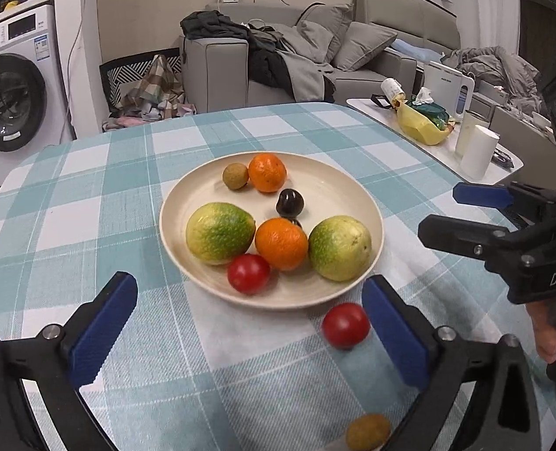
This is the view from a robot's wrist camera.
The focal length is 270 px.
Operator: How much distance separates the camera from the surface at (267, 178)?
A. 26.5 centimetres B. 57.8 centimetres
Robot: A
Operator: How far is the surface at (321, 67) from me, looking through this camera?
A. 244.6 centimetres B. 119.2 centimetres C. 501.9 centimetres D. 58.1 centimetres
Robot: B
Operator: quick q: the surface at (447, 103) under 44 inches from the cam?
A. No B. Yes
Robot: B
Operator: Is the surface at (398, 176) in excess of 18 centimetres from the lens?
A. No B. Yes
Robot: B
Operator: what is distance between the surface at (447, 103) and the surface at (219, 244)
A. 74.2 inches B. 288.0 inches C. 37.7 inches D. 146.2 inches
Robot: C
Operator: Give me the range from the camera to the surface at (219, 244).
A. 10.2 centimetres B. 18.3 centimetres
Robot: B
